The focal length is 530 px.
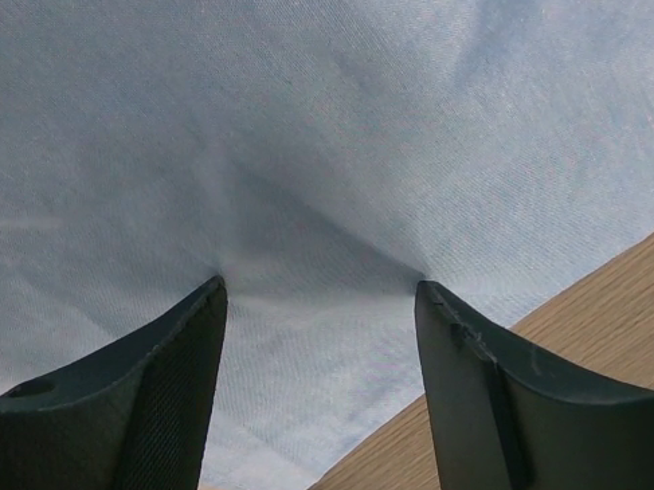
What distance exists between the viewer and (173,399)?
0.10 meters

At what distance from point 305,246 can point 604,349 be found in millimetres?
123

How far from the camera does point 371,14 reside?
0.11 metres

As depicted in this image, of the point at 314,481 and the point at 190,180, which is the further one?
the point at 314,481

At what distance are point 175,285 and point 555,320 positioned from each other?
124 mm

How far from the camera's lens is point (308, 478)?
0.21 m

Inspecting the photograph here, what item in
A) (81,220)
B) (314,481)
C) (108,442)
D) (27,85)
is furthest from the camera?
(314,481)

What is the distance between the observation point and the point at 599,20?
117 millimetres

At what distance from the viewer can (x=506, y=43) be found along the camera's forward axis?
11.8 cm

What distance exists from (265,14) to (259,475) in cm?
17.0

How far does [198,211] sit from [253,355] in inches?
2.16

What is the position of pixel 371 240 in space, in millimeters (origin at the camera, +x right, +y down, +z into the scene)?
(12, -1, 145)

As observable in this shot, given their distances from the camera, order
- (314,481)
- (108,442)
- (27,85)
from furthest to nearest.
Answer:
(314,481) → (27,85) → (108,442)

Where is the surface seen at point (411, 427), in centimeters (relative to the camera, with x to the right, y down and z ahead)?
(3.2, 7.0, 20.4)

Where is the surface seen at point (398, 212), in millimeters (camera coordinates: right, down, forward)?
(19, -9, 141)

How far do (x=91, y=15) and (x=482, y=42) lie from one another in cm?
8.4

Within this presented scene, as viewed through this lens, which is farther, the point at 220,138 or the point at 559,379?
the point at 220,138

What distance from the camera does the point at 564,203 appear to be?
14.7 cm

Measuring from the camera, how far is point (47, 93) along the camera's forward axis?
0.11 meters

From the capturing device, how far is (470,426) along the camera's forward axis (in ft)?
0.31

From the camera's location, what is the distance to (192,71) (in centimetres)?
11.4

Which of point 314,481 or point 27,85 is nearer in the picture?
point 27,85
